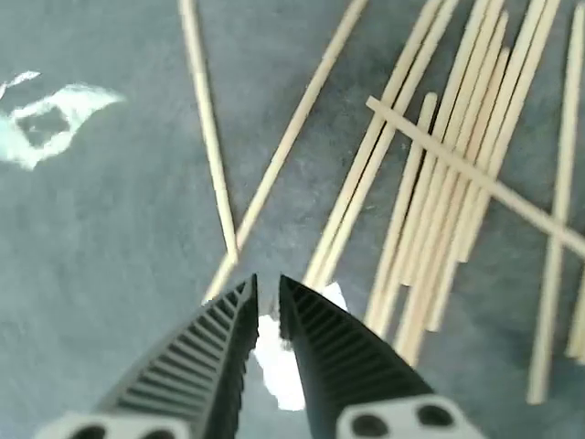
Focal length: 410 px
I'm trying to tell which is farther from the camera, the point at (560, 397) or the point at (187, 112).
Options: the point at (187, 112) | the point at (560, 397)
the point at (560, 397)
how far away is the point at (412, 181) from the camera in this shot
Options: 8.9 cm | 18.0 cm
18.0 cm
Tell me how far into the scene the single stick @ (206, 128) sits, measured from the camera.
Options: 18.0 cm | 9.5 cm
18.0 cm
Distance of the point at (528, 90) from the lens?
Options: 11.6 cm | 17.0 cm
17.0 cm
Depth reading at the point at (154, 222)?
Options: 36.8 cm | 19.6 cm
19.6 cm
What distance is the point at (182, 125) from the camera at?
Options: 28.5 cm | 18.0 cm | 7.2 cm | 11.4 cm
18.0 cm
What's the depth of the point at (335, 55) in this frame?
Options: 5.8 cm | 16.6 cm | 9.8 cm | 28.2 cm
16.6 cm
